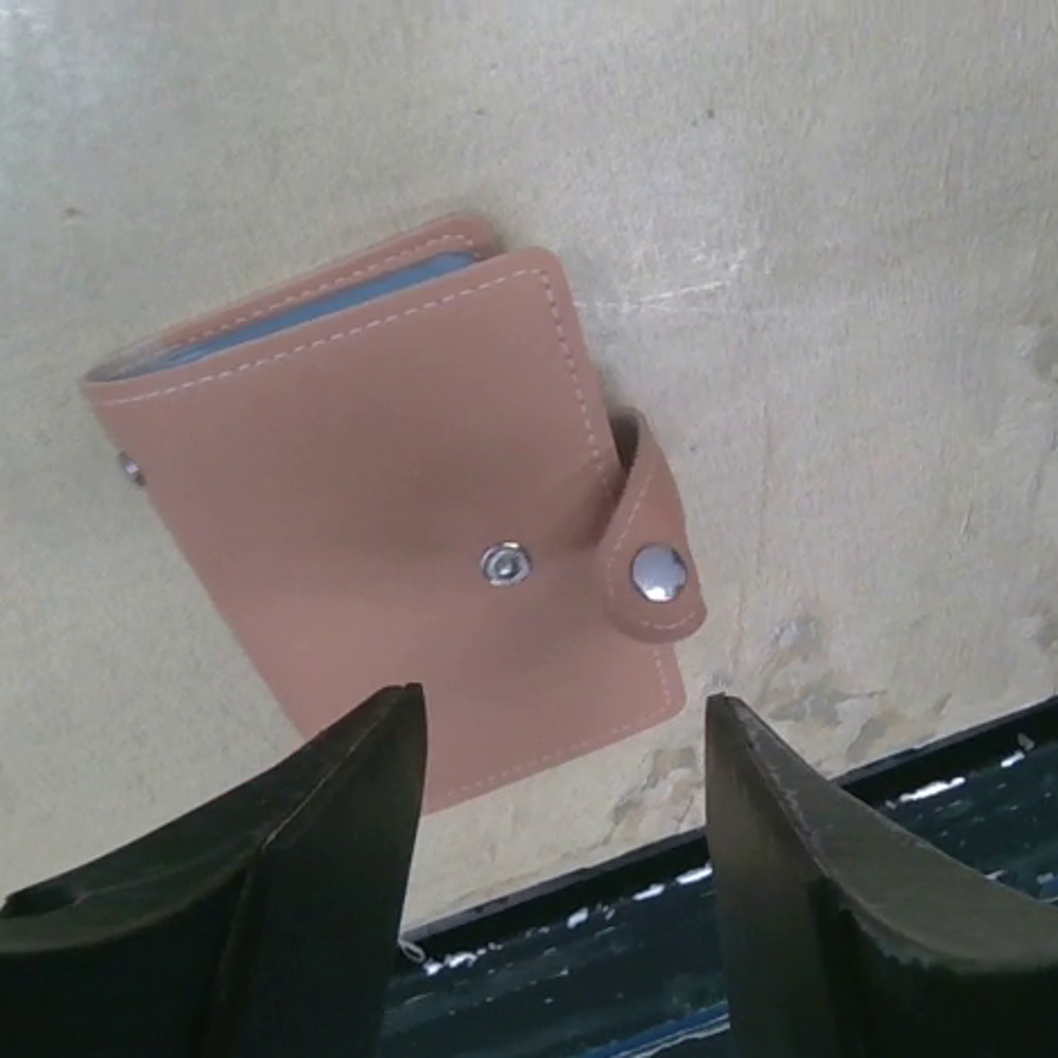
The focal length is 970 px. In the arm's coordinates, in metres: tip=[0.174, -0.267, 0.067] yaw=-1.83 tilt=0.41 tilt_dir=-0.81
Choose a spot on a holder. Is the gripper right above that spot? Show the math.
Holder: pixel (387, 532)
Where the gripper would land: (525, 588)
Gap right in the image: about -0.023 m
Gap up in the image: about 0.013 m
Image right, in the arm's axes = (cos(yaw), sin(yaw)) = (cos(-1.83), sin(-1.83)) = (-0.256, -0.967)
Image up, in the arm's axes = (-sin(yaw), cos(yaw)) = (0.967, -0.256)
Move = gap right * image right + gap up * image up = -0.023 * (-0.256, -0.967) + 0.013 * (0.967, -0.256) = (0.018, 0.019) m
Goal = tip + move = (0.174, -0.267) + (0.018, 0.019) = (0.192, -0.248) m
Length of the move = sqrt(0.018^2 + 0.019^2) = 0.026 m
Lined up (within 0.02 m)? 0.026 >= 0.02, so no
